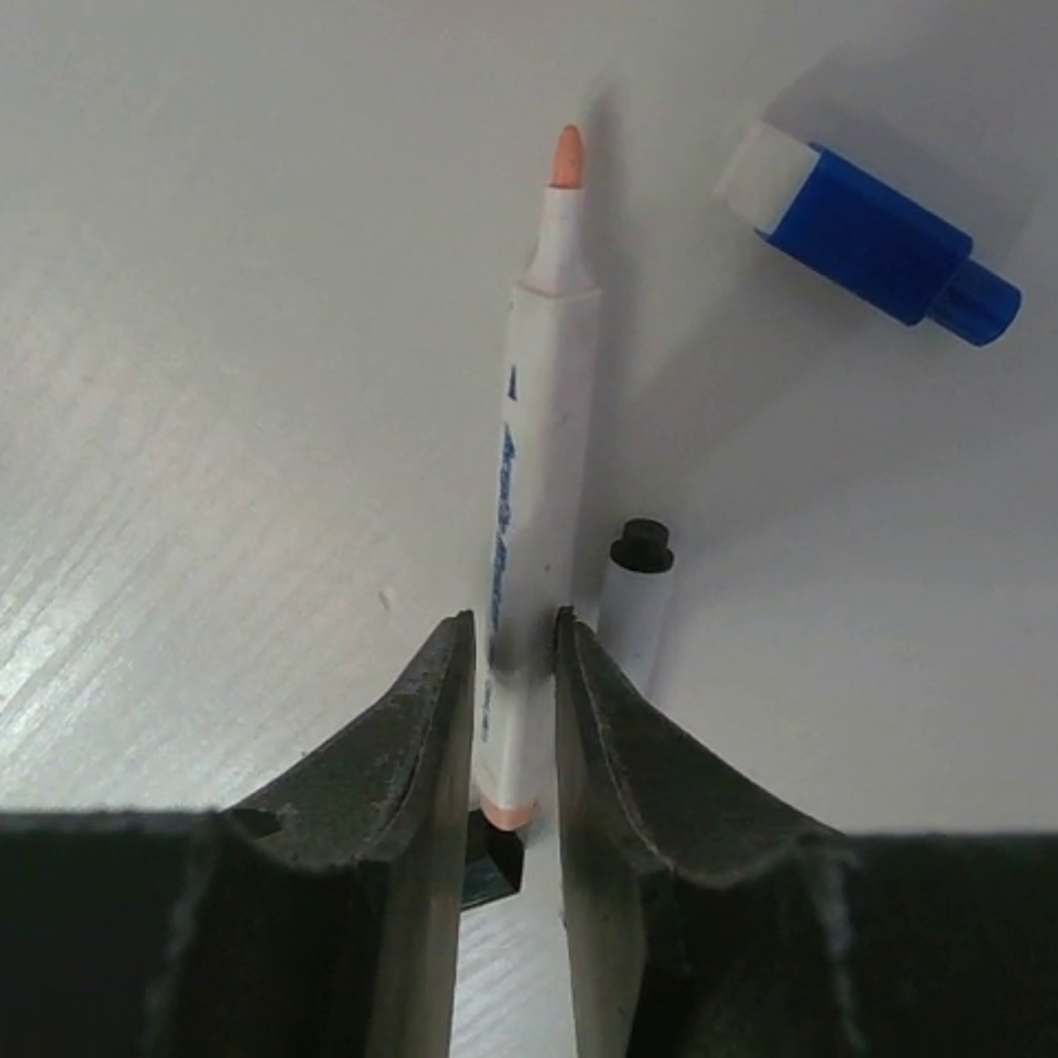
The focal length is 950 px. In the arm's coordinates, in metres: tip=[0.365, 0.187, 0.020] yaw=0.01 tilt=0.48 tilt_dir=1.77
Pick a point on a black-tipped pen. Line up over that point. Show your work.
Black-tipped pen: at (642, 576)
Spot straight below the gripper: (513, 636)
Error right in the image ~ 0.019 m
Error up in the image ~ 0.012 m
Image right, in the arm's axes = (cos(yaw), sin(yaw)) = (cos(0.01), sin(0.01)) = (1.000, 0.010)
Image up, in the arm's axes = (-sin(yaw), cos(yaw)) = (-0.010, 1.000)
Move = error right * image right + error up * image up = 0.019 * (1.000, 0.010) + 0.012 * (-0.010, 1.000) = (0.019, 0.012) m
Target = tip + move = (0.365, 0.187) + (0.019, 0.012) = (0.384, 0.199) m
Length of the move = sqrt(0.019**2 + 0.012**2) = 0.022 m
Lined up to begin with (within 0.02 m)? 0.022 >= 0.02, so no
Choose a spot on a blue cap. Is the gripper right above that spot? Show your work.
Blue cap: at (873, 232)
Spot straight below the gripper: (513, 636)
Error right in the image ~ 0.045 m
Error up in the image ~ 0.063 m
Image right, in the arm's axes = (cos(yaw), sin(yaw)) = (cos(0.01), sin(0.01)) = (1.000, 0.010)
Image up, in the arm's axes = (-sin(yaw), cos(yaw)) = (-0.010, 1.000)
Move = error right * image right + error up * image up = 0.045 * (1.000, 0.010) + 0.063 * (-0.010, 1.000) = (0.044, 0.063) m
Target = tip + move = (0.365, 0.187) + (0.044, 0.063) = (0.409, 0.250) m
Length of the move = sqrt(0.044**2 + 0.063**2) = 0.077 m
Lined up (within 0.02 m)? 0.077 >= 0.02, so no
